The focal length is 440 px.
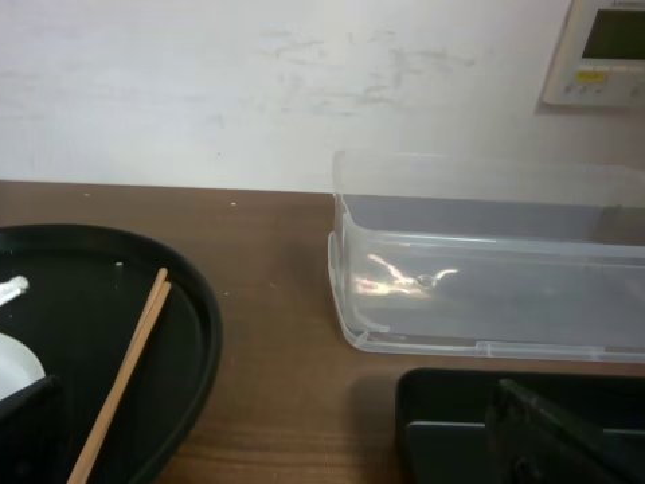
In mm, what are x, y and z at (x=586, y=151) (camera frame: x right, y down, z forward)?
(355, -123, 627)

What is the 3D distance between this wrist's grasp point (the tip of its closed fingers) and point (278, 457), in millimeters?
195

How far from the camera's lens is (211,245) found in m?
0.475

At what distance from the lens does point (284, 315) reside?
38.4 cm

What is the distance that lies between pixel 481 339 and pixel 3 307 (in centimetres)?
40.1

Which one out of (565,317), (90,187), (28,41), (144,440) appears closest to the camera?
(144,440)

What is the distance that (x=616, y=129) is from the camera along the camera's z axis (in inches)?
24.22

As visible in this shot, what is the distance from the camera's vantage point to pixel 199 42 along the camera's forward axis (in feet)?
1.697

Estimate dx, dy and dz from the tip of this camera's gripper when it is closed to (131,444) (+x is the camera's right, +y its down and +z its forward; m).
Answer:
(-0.106, 0.089, 0.160)

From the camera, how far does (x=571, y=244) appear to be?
0.313 meters

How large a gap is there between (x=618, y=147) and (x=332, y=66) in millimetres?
404

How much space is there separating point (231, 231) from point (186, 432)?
289mm

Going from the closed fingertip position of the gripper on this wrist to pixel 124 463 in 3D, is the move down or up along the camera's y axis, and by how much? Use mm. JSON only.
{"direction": "down", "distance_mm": 95}

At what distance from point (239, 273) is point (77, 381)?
7.13 inches

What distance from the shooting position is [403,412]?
0.273 metres

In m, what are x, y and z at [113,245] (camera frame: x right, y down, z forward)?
(-0.213, 0.003, 0.425)

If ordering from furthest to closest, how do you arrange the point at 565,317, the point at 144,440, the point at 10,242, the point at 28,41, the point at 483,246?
the point at 28,41 > the point at 10,242 > the point at 565,317 > the point at 483,246 > the point at 144,440

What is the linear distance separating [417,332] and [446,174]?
19.7cm

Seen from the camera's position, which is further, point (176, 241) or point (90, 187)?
point (90, 187)

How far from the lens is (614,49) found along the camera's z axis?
1.851 ft

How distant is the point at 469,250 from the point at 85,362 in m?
0.286

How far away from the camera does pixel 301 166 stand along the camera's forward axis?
23.80 inches

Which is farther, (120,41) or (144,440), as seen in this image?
(120,41)

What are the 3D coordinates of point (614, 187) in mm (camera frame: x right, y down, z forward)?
(316, -59, 507)

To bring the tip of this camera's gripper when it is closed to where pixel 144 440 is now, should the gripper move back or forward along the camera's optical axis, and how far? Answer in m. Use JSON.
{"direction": "forward", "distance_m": 0.163}

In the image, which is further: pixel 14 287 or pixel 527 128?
pixel 527 128

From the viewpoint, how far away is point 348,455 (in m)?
0.270
